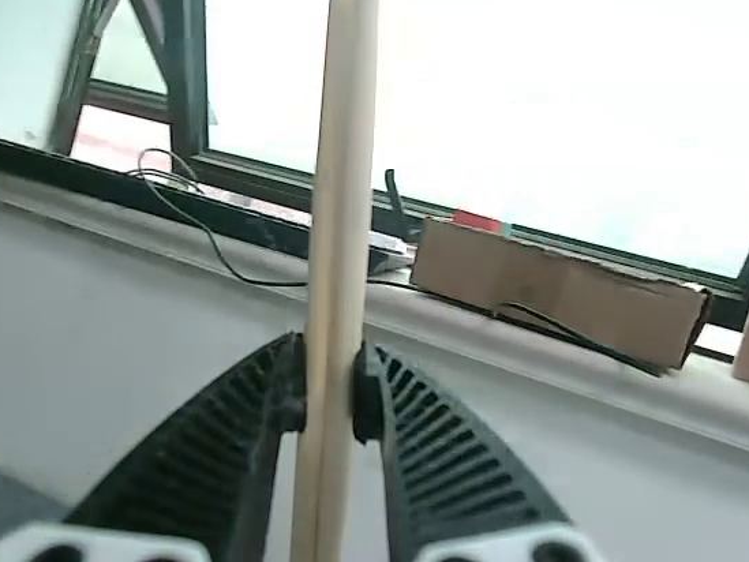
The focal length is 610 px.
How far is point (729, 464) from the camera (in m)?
0.383
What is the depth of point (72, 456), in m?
0.549
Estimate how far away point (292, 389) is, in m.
0.111
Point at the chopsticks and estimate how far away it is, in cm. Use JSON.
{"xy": [341, 153], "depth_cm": 12.7}
